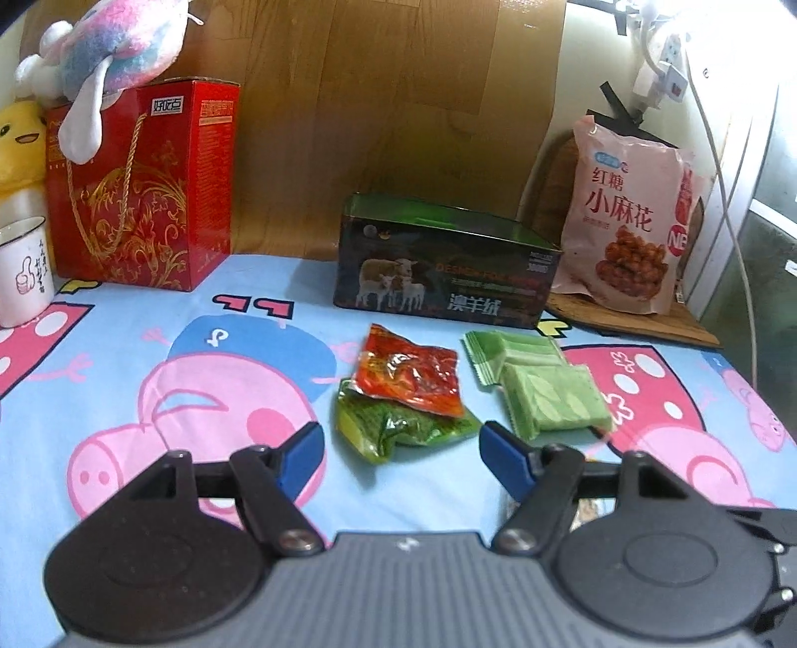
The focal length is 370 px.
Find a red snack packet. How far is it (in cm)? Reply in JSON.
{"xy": [405, 372], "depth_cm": 23.6}
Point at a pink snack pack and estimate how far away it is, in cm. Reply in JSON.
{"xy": [637, 190], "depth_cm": 36.9}
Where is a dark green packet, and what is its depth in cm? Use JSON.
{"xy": [372, 423], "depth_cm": 20.1}
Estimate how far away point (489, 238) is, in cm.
30.1
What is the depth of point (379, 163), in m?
0.387
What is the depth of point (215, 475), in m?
0.083
